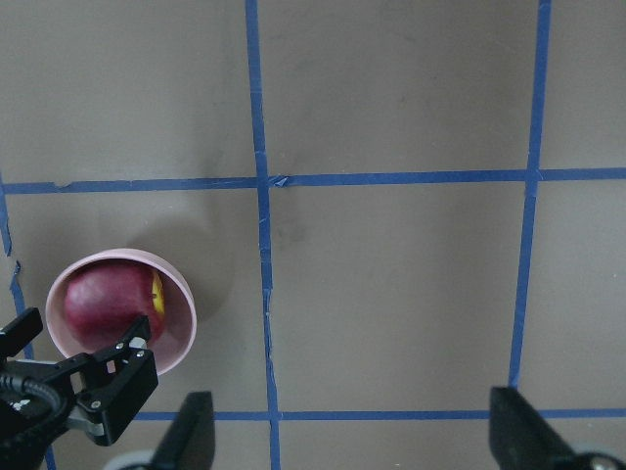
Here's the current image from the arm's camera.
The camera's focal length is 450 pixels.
Seen from the camera, the spot at (315, 315) lies at a depth of 43.1 cm.
The camera depth at the spot at (104, 133) is 39.6 cm.
The distance between the camera and the spot at (595, 388) comes out to 44.1 cm.
The distance between the camera and the spot at (325, 165) comes out to 39.7 cm.
The picture puts the spot at (130, 23) at a depth of 37.3 cm.
From where the picture was taken, the spot at (543, 80) is about 37.4 cm away.
